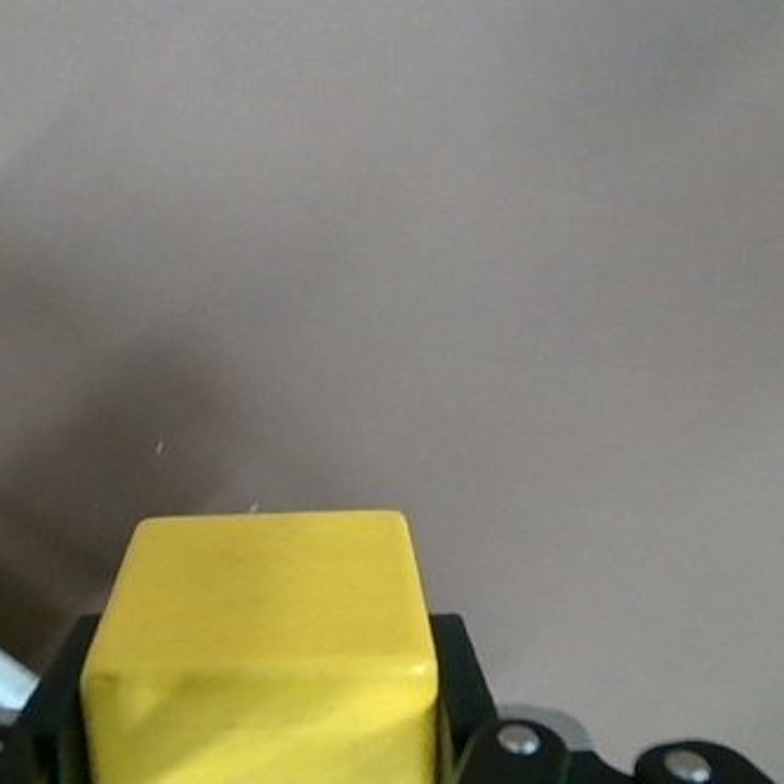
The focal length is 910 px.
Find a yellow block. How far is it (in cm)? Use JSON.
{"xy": [260, 686], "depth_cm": 12.9}
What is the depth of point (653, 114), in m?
0.394
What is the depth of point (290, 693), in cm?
12.9
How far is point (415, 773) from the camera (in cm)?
13.3
